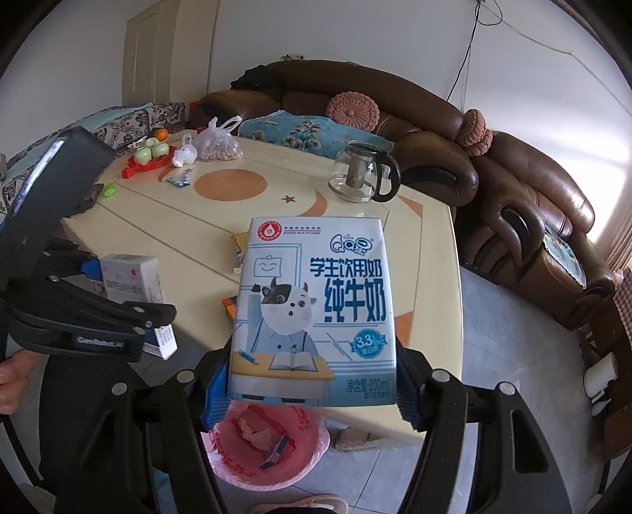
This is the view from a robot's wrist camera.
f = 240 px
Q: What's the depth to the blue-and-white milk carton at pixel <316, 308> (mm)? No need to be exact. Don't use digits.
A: Ninety-two millimetres
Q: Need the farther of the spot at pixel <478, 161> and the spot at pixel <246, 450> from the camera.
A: The spot at pixel <478, 161>
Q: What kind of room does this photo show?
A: It shows a living room with a large table and sofas.
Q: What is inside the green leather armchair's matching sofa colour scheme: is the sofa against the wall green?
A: No, the sofa against the wall is brown, not green.
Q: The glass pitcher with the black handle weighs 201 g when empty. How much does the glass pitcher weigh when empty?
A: 201 g
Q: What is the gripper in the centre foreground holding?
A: It is holding a box with a cartoon cow on it.
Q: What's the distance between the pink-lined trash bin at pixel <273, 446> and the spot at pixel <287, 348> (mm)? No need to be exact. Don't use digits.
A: Six hundred forty-five millimetres
